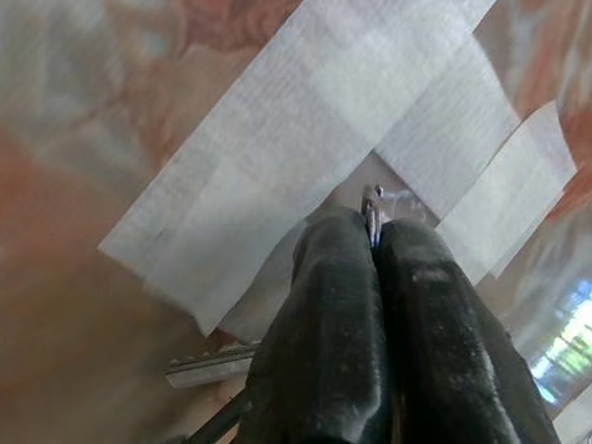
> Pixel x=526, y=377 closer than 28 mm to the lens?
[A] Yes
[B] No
[B] No
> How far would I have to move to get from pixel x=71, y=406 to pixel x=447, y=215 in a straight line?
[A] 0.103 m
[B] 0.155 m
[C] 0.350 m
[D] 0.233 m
[A] 0.103 m
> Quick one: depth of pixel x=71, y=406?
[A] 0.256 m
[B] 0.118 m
[B] 0.118 m
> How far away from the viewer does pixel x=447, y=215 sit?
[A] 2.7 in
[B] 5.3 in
[B] 5.3 in
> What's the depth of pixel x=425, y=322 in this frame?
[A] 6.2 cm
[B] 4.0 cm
[A] 6.2 cm
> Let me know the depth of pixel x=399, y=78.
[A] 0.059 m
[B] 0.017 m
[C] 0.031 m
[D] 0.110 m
[D] 0.110 m
